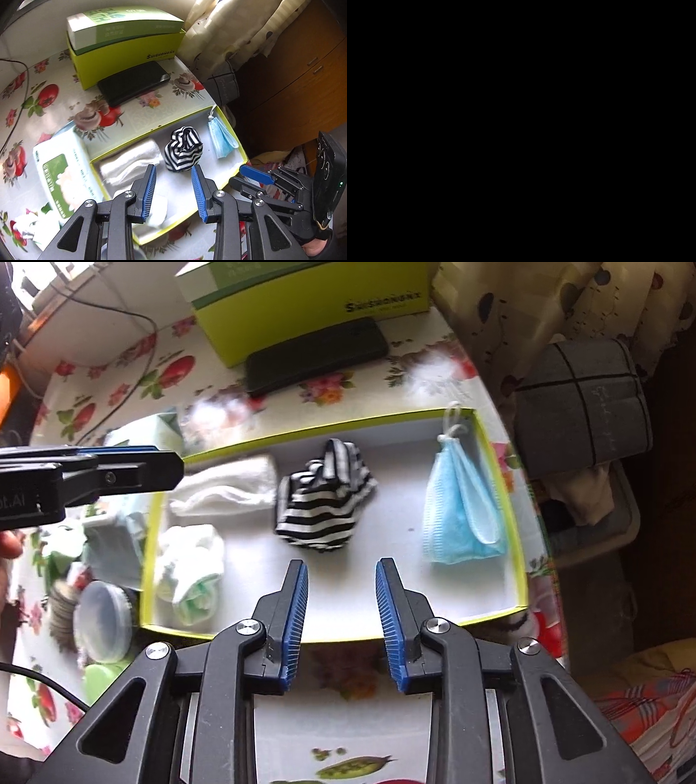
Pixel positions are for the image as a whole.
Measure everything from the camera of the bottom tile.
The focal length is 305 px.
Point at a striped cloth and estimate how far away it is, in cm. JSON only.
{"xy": [323, 496], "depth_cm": 19.8}
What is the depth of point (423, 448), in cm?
24.2
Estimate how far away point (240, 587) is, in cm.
22.3
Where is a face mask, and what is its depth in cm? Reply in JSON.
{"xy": [458, 510], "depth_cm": 19.1}
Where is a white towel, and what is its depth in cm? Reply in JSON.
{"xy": [226, 485], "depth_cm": 24.1}
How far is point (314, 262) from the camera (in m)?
0.252
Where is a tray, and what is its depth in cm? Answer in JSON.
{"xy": [393, 517], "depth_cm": 22.4}
